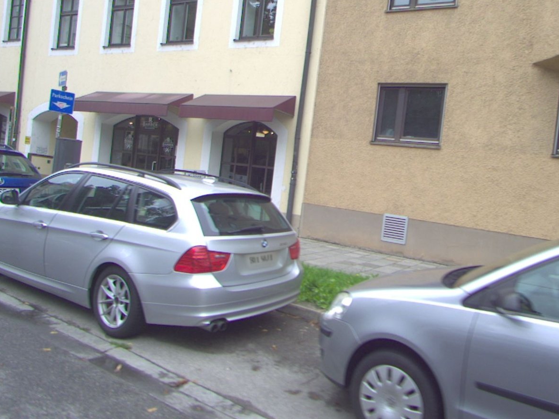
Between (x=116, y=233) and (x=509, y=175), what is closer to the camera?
(x=116, y=233)

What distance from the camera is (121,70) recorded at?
15.1 metres

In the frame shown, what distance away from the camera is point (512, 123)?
27.1 feet

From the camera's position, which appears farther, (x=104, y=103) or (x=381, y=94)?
(x=104, y=103)

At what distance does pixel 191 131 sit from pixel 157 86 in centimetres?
196

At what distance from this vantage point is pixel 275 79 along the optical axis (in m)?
11.6

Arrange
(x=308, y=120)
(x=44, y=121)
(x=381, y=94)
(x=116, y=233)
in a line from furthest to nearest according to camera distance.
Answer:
(x=44, y=121) → (x=308, y=120) → (x=381, y=94) → (x=116, y=233)

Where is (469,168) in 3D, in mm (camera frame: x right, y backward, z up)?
(3721, -8732, 772)

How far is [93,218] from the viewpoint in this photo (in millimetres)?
4635

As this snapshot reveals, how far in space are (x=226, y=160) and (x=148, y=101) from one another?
2.65 meters

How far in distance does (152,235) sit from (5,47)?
1837 centimetres

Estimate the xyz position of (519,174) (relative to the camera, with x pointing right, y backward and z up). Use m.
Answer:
(4.47, -8.19, 0.62)

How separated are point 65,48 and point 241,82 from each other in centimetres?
821

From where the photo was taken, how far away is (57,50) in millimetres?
17399

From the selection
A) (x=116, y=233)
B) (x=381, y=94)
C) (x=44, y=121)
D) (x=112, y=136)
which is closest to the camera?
(x=116, y=233)

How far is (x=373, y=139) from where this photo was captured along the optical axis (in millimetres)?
9986

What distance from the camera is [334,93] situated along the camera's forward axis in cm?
1057

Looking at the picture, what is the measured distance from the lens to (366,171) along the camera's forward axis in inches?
397

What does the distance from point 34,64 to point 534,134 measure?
1681 centimetres

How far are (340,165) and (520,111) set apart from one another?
393 cm

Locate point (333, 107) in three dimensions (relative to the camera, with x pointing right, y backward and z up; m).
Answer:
(1.24, -10.60, 2.25)

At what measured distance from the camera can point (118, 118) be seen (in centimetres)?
1535
